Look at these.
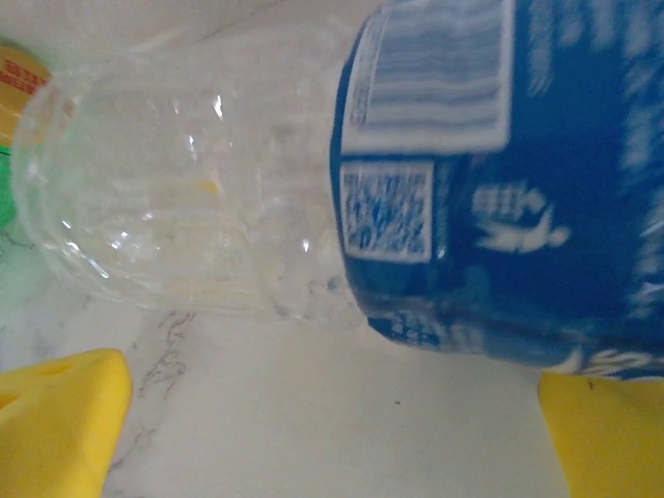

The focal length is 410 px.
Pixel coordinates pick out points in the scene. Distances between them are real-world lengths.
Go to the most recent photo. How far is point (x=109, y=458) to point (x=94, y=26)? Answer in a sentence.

Taking depth into account, point (x=109, y=458) and point (x=94, y=26) are 13.4 centimetres apart.

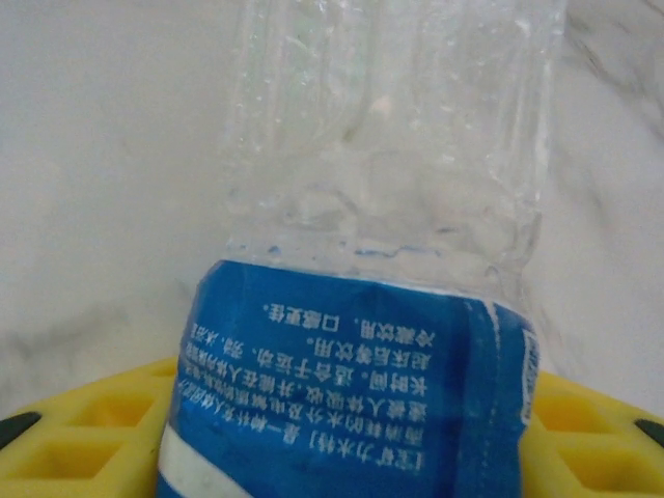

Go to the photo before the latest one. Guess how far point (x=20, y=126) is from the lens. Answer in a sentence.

The camera's distance to point (x=20, y=126) comes out to 13.7 centimetres.

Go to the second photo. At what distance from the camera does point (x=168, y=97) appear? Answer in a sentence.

Point (x=168, y=97) appears at a camera distance of 10.0 centimetres.

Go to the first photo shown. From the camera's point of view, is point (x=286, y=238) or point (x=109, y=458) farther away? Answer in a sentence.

Between point (x=109, y=458) and point (x=286, y=238), the greater distance from the camera belongs to point (x=286, y=238).

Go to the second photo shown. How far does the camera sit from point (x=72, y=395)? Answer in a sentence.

The scene depth at point (x=72, y=395) is 7.1 centimetres.

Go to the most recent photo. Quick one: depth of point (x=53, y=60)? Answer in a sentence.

Seen from the camera, point (x=53, y=60) lies at a depth of 9.0 centimetres.

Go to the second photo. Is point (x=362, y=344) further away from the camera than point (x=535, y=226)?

No

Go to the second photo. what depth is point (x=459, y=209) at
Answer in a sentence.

Point (x=459, y=209) is at a depth of 12.6 centimetres.

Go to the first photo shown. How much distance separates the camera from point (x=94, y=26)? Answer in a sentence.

In camera coordinates, point (x=94, y=26) has a depth of 13.6 centimetres.

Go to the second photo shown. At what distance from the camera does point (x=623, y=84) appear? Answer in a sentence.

From the lens, point (x=623, y=84) is about 17.1 centimetres away.

